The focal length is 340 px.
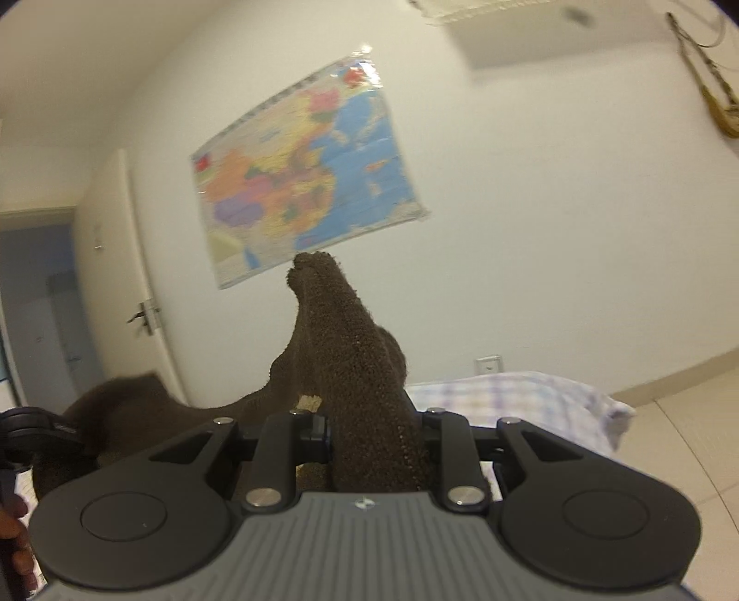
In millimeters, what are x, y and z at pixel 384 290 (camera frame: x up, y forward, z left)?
(86, 1243, -77)

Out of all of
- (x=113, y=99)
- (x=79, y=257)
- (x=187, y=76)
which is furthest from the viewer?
(x=79, y=257)

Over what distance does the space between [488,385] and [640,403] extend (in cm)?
107.2

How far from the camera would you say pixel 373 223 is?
1.207m

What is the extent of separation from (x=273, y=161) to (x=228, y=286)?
59.8cm

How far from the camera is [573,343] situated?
1036 mm

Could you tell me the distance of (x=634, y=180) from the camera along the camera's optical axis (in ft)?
2.761

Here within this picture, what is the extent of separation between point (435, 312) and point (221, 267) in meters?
0.982

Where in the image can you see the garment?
(351,352)

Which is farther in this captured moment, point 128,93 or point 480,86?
point 128,93

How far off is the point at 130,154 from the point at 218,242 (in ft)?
3.445

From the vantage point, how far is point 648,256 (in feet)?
2.877

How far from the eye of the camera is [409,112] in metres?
1.075

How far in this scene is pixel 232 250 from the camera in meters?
1.456

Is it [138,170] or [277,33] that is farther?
[138,170]

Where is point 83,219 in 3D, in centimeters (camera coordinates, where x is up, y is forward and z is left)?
(67.0, 176.6, 198.0)

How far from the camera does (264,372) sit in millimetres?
1498

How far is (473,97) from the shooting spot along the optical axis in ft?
3.235
